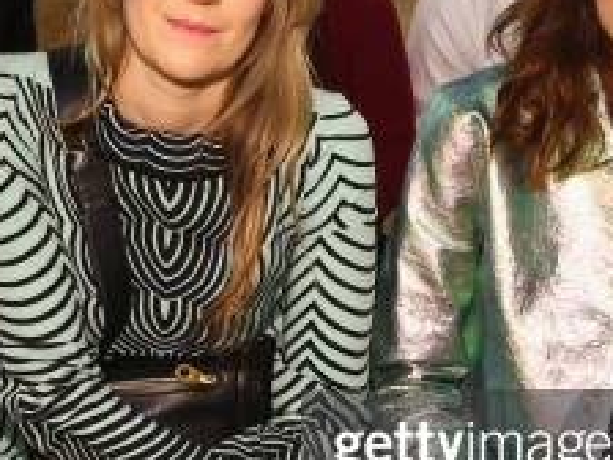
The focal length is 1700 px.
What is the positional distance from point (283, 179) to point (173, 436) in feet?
1.11

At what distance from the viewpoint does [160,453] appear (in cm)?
193

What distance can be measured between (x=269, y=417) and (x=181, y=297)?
0.20 metres

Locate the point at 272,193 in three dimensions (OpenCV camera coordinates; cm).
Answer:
(-4, -4, 205)

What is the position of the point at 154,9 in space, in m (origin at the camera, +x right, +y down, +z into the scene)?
(-0.18, -0.25, 1.96)

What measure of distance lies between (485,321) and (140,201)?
461 millimetres

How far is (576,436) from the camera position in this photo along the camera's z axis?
6.93 feet

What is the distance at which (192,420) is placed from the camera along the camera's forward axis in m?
2.04

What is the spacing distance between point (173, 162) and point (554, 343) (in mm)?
515

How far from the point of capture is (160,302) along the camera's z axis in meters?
2.04

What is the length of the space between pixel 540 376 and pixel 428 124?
1.10 feet

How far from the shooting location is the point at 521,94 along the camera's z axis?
209 cm

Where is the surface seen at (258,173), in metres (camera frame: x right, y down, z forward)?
(-0.06, -0.07, 2.03)

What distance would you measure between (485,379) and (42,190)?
60 cm

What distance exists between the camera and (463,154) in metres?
2.09

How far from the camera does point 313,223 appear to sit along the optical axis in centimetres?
206

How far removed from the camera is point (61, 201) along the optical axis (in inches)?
77.7

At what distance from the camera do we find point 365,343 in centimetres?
209
